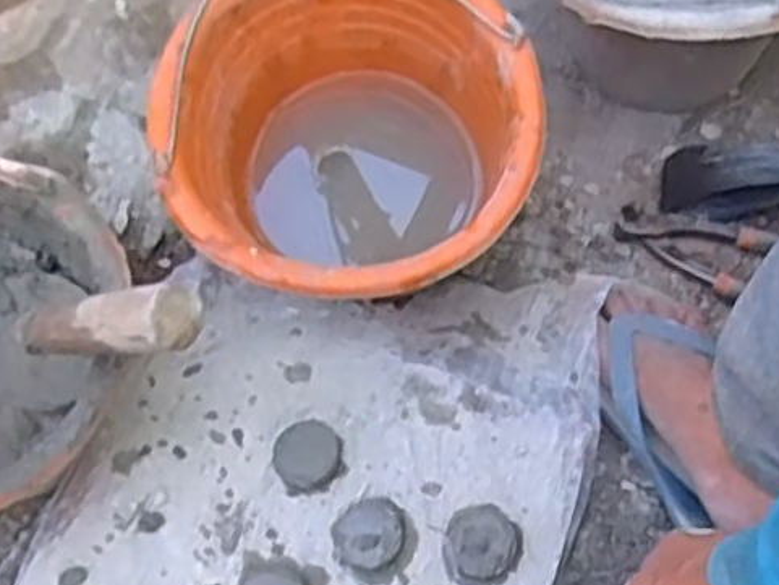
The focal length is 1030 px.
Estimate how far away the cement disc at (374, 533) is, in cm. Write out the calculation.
Edge pixels: (369, 498), (369, 578)
True size ≈ 5.2 cm
Apparent size = 578 - 498 = 80 px
Distance = focal length * true size / apparent size = 1030 * 5.2 / 80 = 67.0 cm
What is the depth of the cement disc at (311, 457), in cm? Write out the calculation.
Edge pixels: (307, 419), (307, 494)
True size ≈ 5.0 cm
Apparent size = 494 - 419 = 75 px
Distance = focal length * true size / apparent size = 1030 * 5.0 / 75 = 68.7 cm
